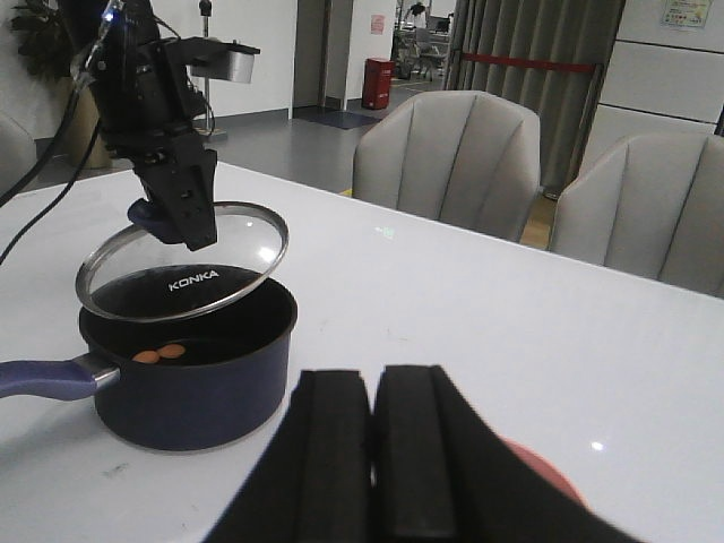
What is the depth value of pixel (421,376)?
About 13.2 cm.
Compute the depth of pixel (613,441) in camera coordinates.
It's about 50.4 cm away.
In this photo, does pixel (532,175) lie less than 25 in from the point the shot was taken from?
No.
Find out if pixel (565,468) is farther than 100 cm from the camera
No.
